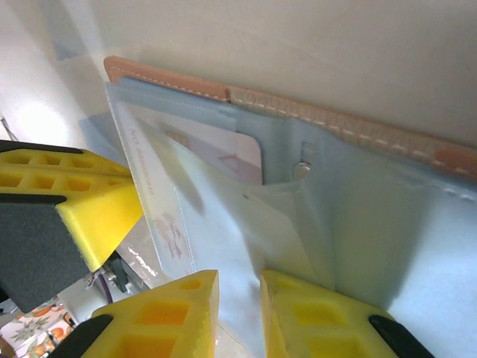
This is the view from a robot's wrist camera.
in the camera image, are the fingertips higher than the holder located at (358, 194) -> no
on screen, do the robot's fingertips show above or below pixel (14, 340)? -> above
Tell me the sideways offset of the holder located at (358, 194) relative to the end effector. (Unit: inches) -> 0.9 inches to the right
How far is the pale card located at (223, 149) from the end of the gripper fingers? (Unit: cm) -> 4.6 centimetres
